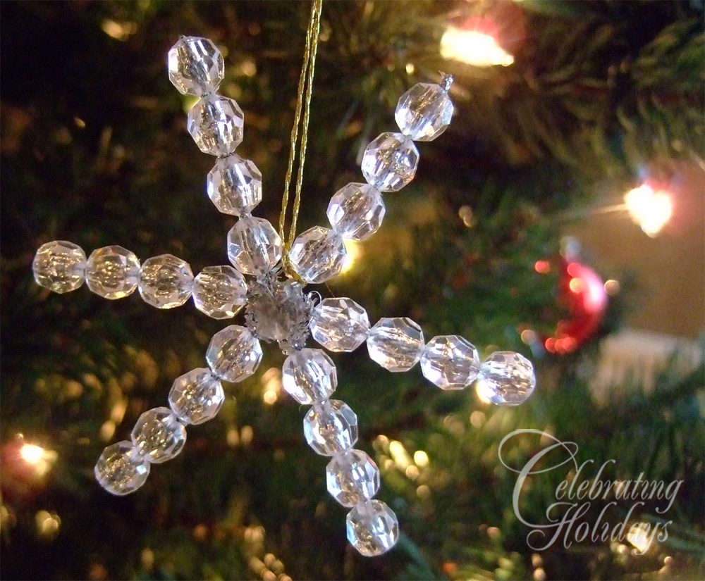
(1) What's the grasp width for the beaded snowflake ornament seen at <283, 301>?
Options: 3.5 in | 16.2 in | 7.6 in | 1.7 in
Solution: 3.5 in
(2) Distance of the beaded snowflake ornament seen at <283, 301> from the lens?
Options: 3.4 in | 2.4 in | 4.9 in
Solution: 4.9 in
